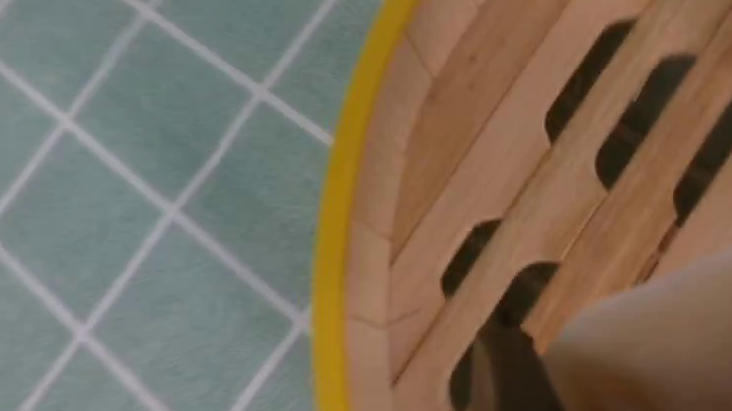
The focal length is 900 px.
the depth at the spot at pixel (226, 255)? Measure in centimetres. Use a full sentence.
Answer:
The distance from the camera to the spot at pixel (226, 255) is 25.9 cm.
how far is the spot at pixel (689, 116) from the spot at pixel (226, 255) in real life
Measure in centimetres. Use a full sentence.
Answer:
From the spot at pixel (226, 255) to the spot at pixel (689, 116) it is 12.8 cm.
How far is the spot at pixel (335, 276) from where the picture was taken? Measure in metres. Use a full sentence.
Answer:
Seen from the camera, the spot at pixel (335, 276) lies at a depth of 0.177 m.
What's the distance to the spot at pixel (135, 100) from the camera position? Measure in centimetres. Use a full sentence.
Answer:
From the lens, the spot at pixel (135, 100) is about 28.4 cm away.
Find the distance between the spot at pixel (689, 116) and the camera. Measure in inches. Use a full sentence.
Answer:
The distance from the camera to the spot at pixel (689, 116) is 7.9 in.
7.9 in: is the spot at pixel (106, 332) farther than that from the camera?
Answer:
Yes.
